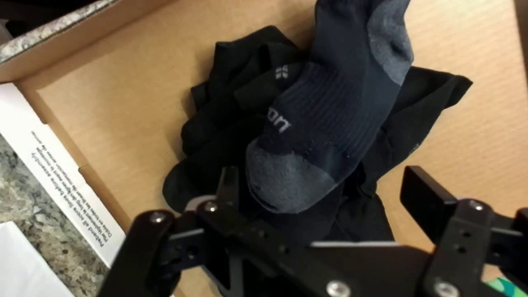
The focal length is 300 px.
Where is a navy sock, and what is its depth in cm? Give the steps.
Position in the image: (327, 116)
Endpoints: (294, 83), (380, 125)
Apparent size = √((380 - 294)² + (125 - 83)²) = 96 px
True size ≈ 6.2 cm
Depth = focal length · true size / apparent size = 300 · 6.2 / 96 = 19.4 cm
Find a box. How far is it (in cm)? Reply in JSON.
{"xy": [103, 79], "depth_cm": 23.7}
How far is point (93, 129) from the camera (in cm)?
24.9
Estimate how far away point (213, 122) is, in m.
0.238
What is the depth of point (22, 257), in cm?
26.3
